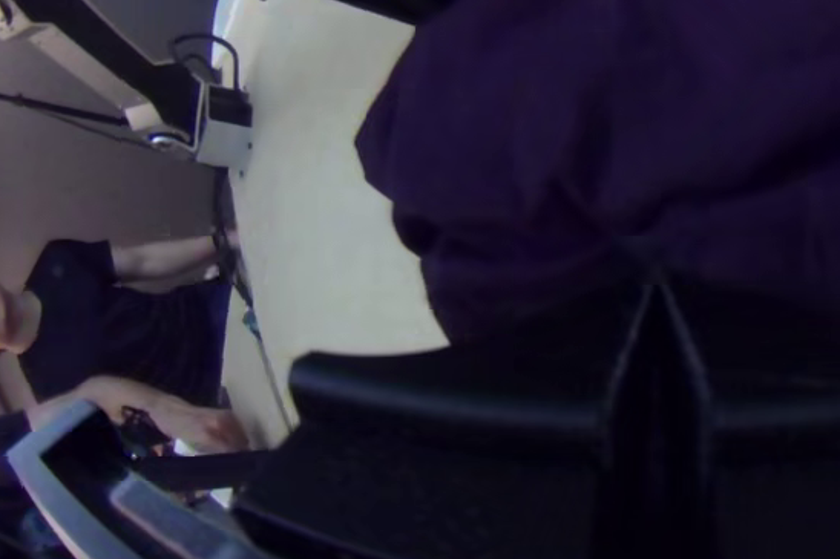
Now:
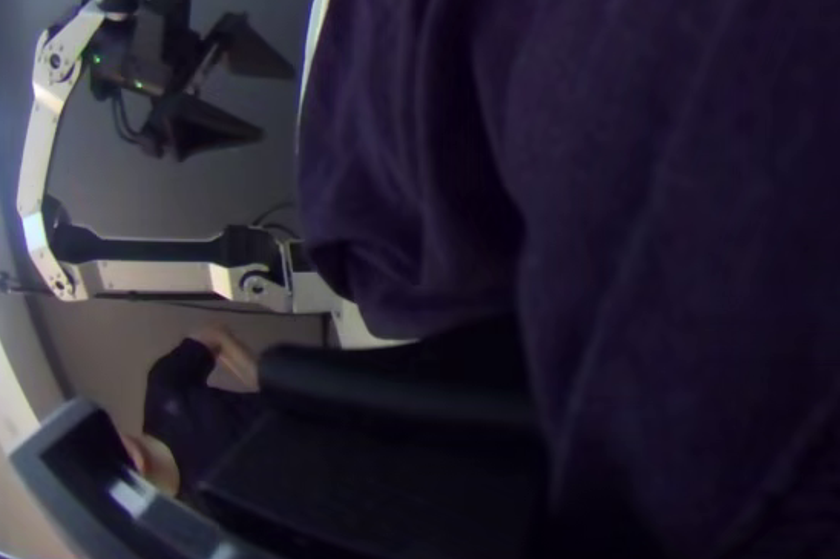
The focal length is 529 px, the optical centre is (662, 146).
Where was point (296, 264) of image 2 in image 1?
[213, 110]
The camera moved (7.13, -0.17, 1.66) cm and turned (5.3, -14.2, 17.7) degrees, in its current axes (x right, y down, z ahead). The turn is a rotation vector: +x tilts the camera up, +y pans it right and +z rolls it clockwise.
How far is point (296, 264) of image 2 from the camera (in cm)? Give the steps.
In image 1: (213, 110)
Lens distortion: too large to triangulate
Estimated depth ≈ 46.7 cm
